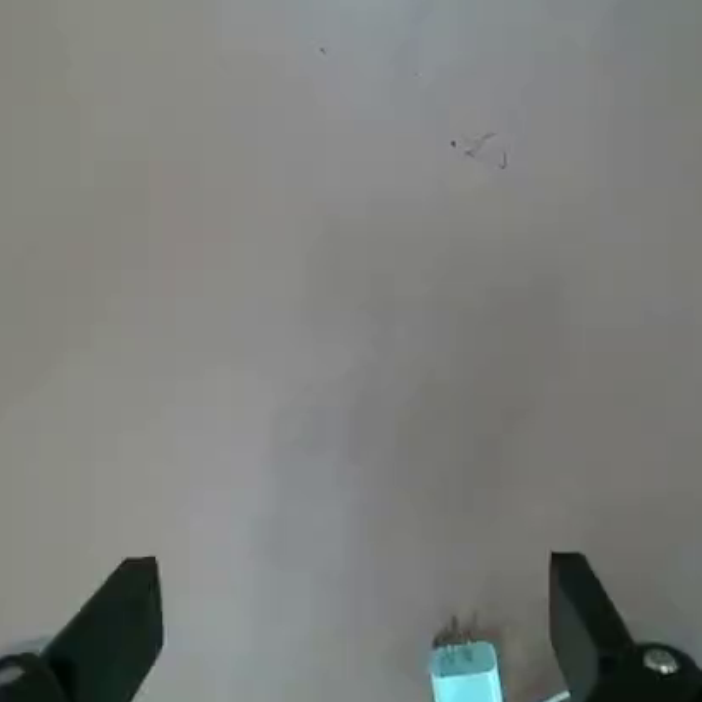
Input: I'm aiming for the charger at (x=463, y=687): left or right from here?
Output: I'd say right.
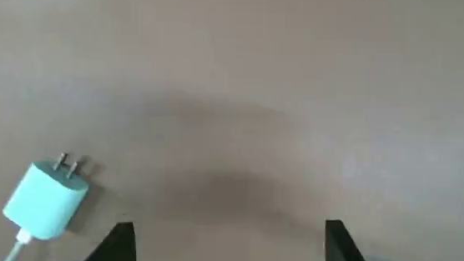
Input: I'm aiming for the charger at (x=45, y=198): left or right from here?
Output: I'd say left.
